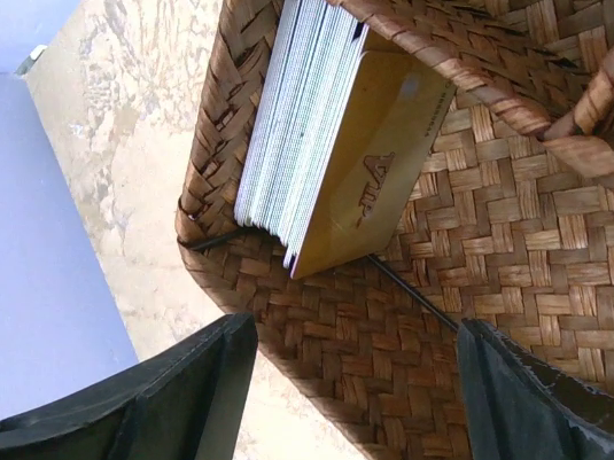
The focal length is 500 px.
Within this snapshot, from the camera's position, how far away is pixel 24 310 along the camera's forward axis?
16.38 inches

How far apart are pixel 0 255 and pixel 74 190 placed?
2.83 inches

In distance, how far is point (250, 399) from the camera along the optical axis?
331mm

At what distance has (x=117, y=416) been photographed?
0.251 feet

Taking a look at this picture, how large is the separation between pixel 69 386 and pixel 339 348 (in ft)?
1.075

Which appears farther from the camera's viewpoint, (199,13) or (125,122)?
(125,122)

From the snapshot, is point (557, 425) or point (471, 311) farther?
point (471, 311)

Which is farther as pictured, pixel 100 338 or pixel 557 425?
pixel 100 338

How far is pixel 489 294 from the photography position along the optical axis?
0.614ft

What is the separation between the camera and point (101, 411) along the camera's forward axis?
0.079 meters

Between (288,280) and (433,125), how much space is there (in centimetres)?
8.0

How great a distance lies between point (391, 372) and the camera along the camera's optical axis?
17.4 centimetres

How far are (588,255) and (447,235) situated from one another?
0.178 ft

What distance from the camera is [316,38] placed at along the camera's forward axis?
5.58 inches

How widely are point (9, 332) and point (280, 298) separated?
31.3 cm

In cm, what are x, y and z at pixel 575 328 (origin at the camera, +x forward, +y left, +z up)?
(16.6, -9.7, -3.6)

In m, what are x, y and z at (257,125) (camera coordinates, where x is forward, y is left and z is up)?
(0.169, 0.016, 0.035)

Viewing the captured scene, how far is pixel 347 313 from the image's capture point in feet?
0.620

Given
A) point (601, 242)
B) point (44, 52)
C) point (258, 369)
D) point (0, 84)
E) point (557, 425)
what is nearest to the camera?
point (557, 425)

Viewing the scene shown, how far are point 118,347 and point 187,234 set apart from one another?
1.023 ft

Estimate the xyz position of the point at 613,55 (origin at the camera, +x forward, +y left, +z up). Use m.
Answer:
(0.078, -0.052, 0.030)

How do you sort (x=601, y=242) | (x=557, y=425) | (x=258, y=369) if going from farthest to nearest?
(x=258, y=369)
(x=601, y=242)
(x=557, y=425)

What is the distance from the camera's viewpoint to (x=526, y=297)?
0.177 meters
